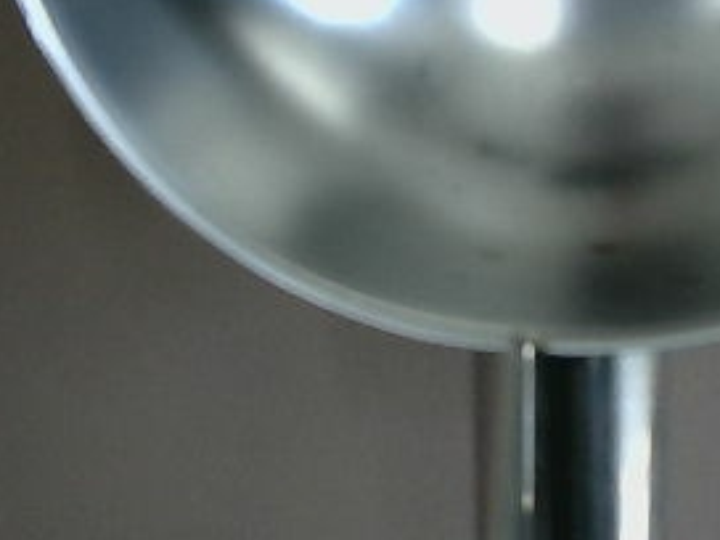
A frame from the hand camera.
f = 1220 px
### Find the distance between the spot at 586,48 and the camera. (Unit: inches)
Close to 4.8 in.

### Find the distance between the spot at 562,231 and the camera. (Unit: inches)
Close to 4.5 in.

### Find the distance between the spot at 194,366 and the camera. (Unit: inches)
Close to 7.2 in.

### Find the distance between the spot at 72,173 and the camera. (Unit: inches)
Close to 6.6 in.

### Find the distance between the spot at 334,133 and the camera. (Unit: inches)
Close to 4.6 in.

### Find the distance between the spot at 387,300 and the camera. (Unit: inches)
Close to 4.3 in.

